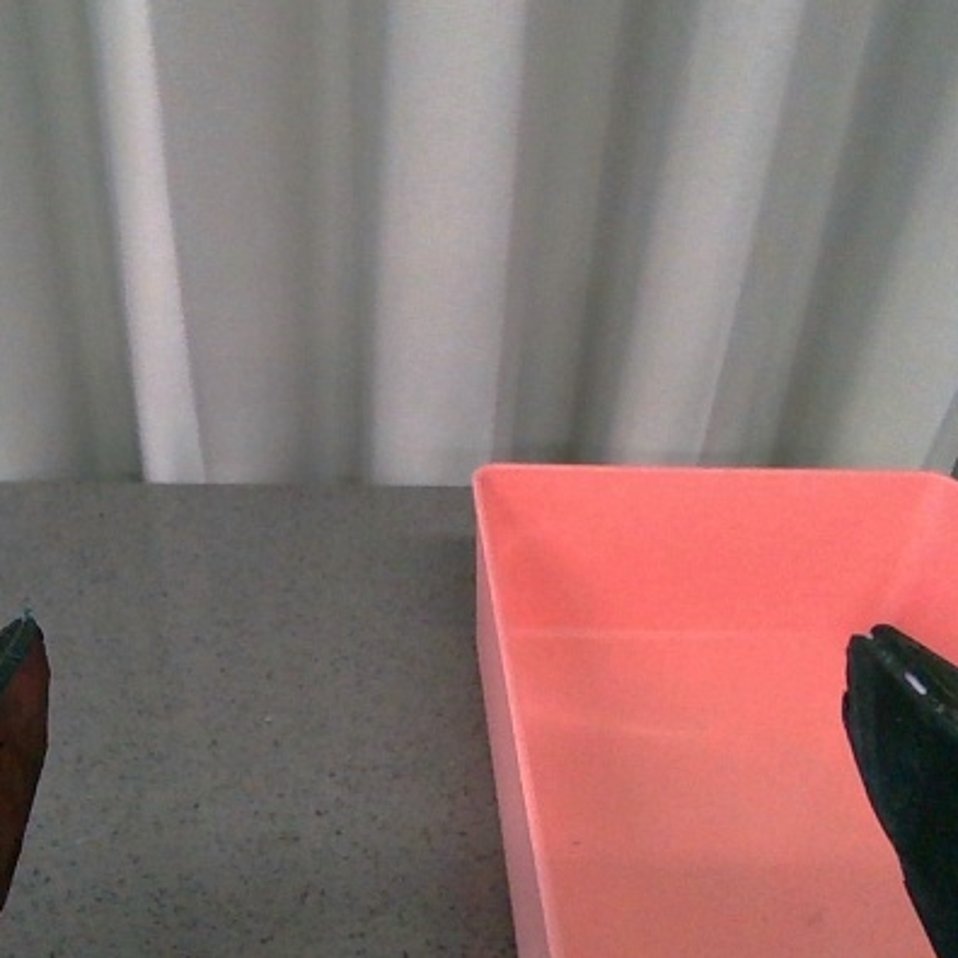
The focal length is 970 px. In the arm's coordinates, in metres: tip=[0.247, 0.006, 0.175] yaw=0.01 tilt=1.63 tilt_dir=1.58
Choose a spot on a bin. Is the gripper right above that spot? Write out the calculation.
Bin: pixel (714, 741)
Spot straight below the gripper: below the image
Gap right in the image ≈ 0.165 m
Gap up in the image ≈ 0.271 m
Image right, in the arm's axes = (cos(yaw), sin(yaw)) = (cos(0.01), sin(0.01)) = (1.000, 0.010)
Image up, in the arm's axes = (-sin(yaw), cos(yaw)) = (-0.010, 1.000)
Move = gap right × image right + gap up × image up = 0.165 × (1.000, 0.010) + 0.271 × (-0.010, 1.000) = (0.162, 0.273) m
New position = tip + move = (0.247, 0.006) + (0.162, 0.273) = (0.409, 0.279) m
Length of the move = √(0.162² + 0.273²) = 0.317 m
Lined up (within 0.02 m)? 0.317 ≥ 0.02, so no
